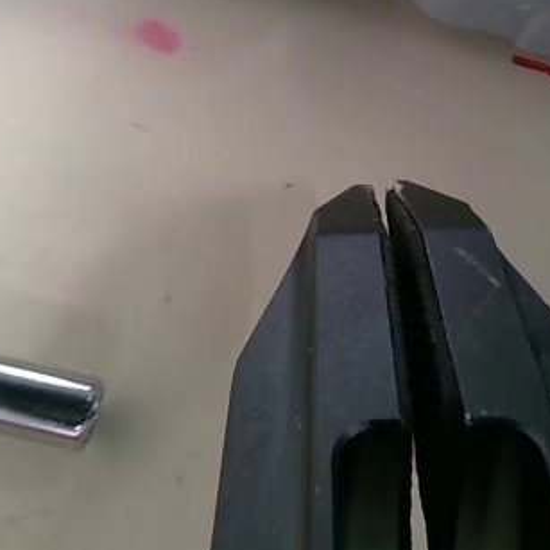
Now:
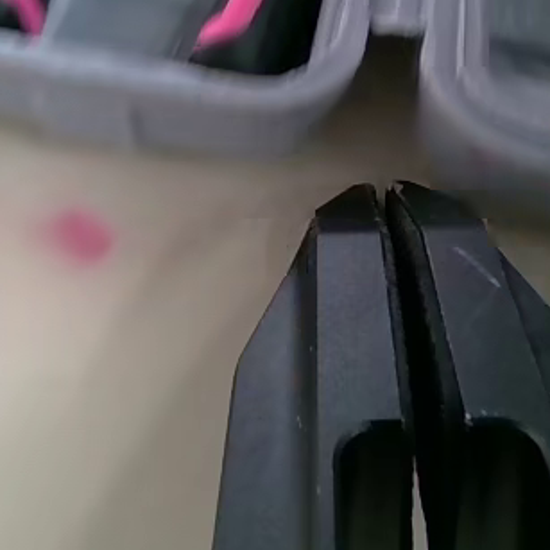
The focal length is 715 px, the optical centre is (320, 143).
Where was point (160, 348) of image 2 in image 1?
[215, 104]
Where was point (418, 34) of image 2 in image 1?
out of view
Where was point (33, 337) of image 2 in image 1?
[127, 95]
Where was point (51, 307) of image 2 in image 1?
[139, 77]
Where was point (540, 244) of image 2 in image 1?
[491, 59]
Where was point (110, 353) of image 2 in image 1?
[180, 107]
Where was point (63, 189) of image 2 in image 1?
[146, 4]
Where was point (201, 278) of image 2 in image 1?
[244, 64]
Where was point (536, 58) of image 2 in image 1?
out of view
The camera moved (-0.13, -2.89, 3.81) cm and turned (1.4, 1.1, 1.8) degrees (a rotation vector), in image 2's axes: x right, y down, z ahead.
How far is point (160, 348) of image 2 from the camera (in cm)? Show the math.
Match in image 1: (215, 104)
Lens distortion: small
Without the rotation = (215, 104) rotated by (-1.4, -1.1, -1.8) degrees = (200, 125)
Disparity in y = 125 - 348 = -223 px
Pixels from centre = 125 - 143 = -18 px
Depth = (focal length * move down - pixels from centre * move ahead) / disparity = (715 * (-2.89) - (-18) * 3.81) / (-223) = (-2066.35 - (-68.58)) / (-223) = -1997.77 / (-223) = 9.0 cm
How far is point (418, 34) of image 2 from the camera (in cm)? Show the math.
Match in image 1: out of view, so can't triangulate
Depth ~ 9.4 cm
